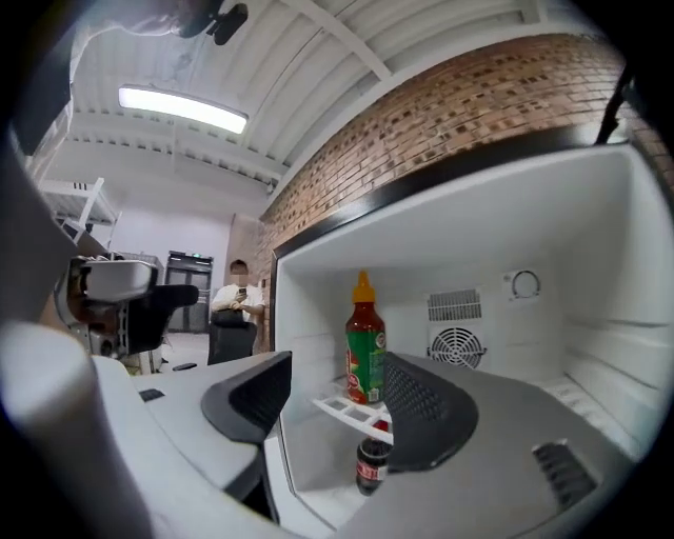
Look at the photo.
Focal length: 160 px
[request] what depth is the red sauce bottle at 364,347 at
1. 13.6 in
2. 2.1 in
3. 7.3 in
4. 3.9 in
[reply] 3.
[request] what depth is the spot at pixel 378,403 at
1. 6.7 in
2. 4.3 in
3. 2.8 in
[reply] 1.
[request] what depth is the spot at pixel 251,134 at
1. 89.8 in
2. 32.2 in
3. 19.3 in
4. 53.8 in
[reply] 4.
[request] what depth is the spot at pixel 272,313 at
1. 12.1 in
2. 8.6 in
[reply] 2.
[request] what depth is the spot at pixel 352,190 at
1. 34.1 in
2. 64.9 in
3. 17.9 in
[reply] 1.
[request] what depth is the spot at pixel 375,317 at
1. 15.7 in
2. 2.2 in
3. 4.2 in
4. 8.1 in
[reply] 4.
